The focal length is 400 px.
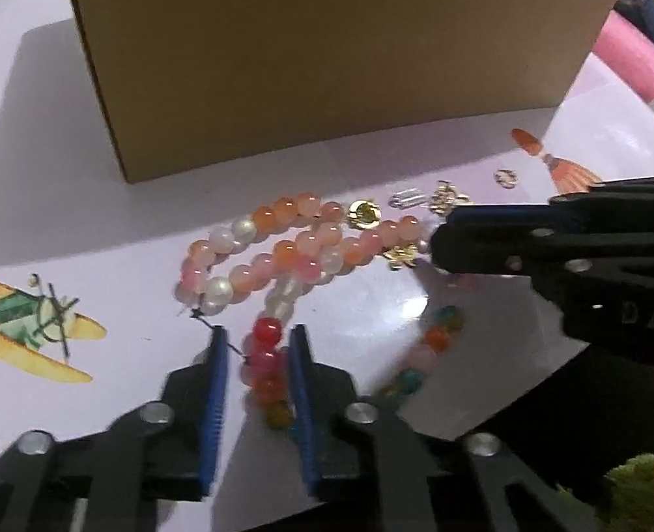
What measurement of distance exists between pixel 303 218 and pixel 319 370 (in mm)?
75

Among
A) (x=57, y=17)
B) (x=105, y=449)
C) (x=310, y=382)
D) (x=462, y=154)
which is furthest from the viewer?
(x=57, y=17)

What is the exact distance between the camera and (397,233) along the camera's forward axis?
163 mm

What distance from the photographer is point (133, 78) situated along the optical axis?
0.112 metres

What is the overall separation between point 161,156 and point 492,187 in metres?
0.158

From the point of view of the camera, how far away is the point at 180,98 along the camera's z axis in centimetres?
12.8

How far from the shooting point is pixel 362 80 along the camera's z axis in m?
0.158

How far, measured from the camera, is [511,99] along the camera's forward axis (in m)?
0.216

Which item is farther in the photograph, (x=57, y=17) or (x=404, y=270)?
(x=57, y=17)

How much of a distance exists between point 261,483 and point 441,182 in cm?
15.0

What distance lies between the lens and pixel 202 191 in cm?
15.9

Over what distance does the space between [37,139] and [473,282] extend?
22.0 centimetres

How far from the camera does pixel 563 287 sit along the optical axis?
0.296ft

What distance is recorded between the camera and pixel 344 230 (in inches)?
6.35

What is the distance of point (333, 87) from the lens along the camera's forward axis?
0.155 m

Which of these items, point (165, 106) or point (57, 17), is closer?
point (165, 106)

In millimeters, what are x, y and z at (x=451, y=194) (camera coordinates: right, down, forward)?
(59, -33, 181)

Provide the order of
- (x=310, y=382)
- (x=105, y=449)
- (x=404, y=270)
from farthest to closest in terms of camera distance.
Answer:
(x=404, y=270)
(x=310, y=382)
(x=105, y=449)

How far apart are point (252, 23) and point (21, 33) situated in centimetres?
25.8

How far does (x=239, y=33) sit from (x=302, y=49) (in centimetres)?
2.6

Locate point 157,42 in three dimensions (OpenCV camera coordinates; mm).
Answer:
(-52, -72, 105)

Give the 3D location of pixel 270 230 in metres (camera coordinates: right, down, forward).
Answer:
(-0.022, -0.014, 0.153)

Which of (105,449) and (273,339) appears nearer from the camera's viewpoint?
(105,449)
